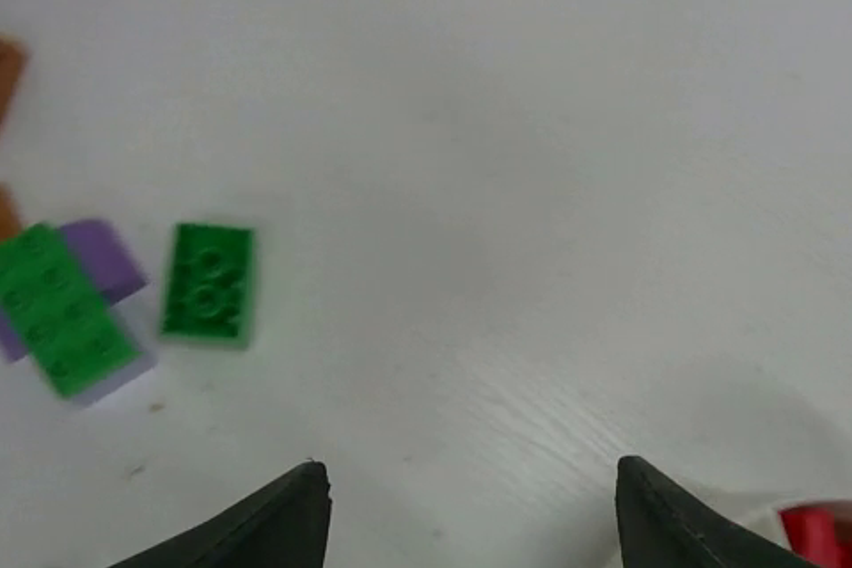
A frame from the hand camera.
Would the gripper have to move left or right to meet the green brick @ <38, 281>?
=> Left.
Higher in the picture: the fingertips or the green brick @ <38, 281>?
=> The green brick @ <38, 281>.
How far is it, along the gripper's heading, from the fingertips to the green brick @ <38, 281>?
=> 12.0 centimeters.
